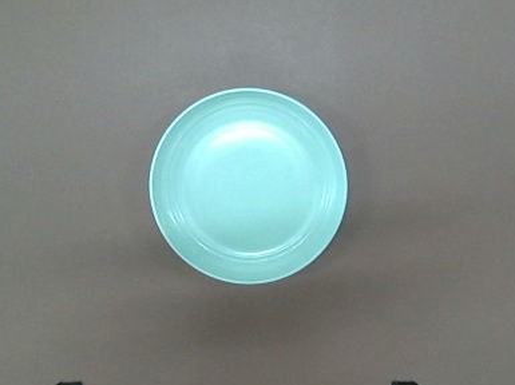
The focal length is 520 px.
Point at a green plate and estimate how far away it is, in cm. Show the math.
Pixel: (249, 186)
Edges: (149, 186), (347, 186)
Apparent size = 347 - 149 = 198 px
Real size ≈ 19.8 cm
Depth = focal length * real size / apparent size = 520 * 19.8 / 198 = 52.0 cm
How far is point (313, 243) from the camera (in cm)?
53.4
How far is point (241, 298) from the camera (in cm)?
55.9
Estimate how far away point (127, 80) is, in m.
0.527
